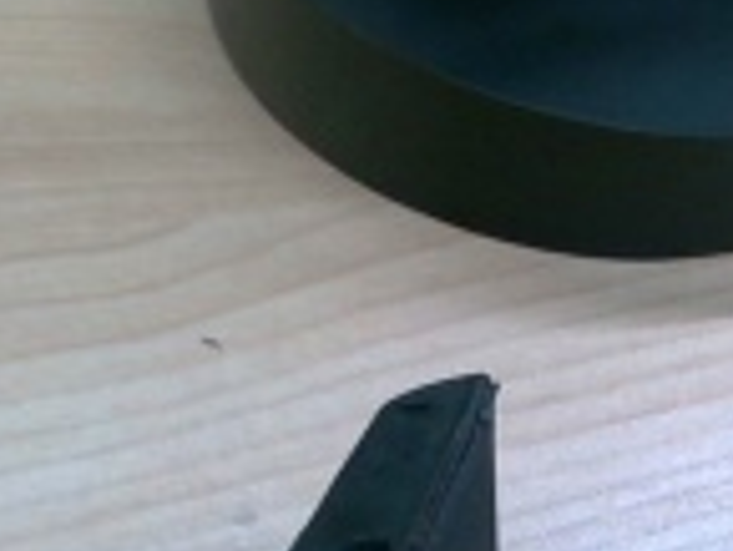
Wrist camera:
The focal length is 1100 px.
Query: Depth reading at pixel 48,376? Roughly is fine.
Result: About 17 cm
Query: What distance is there between pixel 58,93 and pixel 159,437? Roughly is fine.
Result: About 7 cm
Query: How much farther into the scene does pixel 58,93 lie than pixel 159,437? Roughly is fine.
Result: About 5 cm
